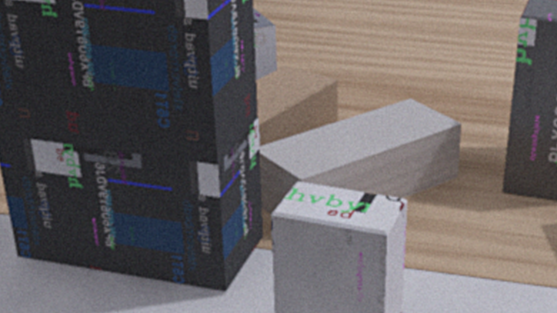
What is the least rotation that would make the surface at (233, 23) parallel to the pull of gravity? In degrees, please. 0
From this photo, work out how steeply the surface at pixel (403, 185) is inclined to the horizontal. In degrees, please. 90
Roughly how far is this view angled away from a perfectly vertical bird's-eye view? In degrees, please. 63
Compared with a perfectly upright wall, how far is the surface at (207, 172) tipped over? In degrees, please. 0
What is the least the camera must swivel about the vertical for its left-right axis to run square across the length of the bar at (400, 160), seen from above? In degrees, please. 56
